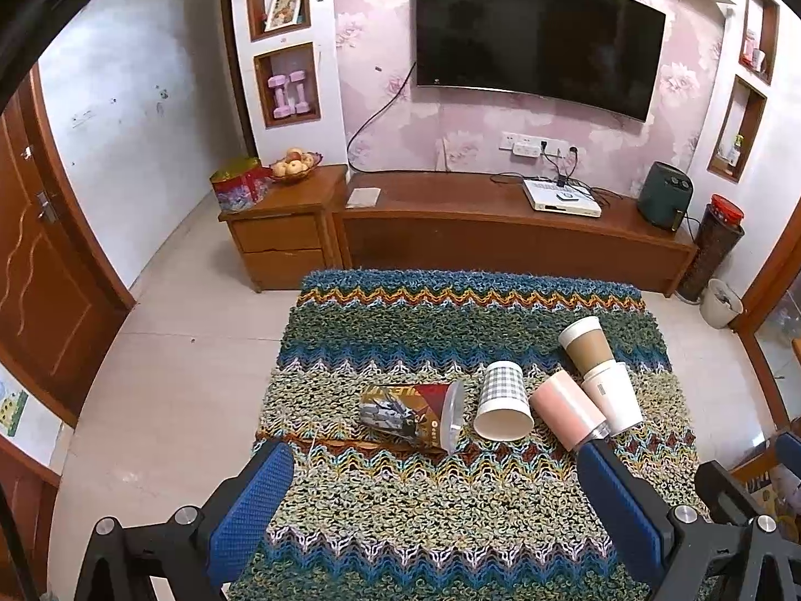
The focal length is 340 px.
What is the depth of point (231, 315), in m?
1.392
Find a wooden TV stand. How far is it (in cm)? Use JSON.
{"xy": [429, 221], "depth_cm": 129.2}
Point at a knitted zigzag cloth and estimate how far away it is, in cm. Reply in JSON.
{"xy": [401, 568], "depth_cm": 31.8}
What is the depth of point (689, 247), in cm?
124.2
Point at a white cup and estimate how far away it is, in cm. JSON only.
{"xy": [502, 418], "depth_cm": 37.4}
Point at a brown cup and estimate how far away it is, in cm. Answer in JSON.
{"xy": [585, 343], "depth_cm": 43.7}
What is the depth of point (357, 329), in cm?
51.8
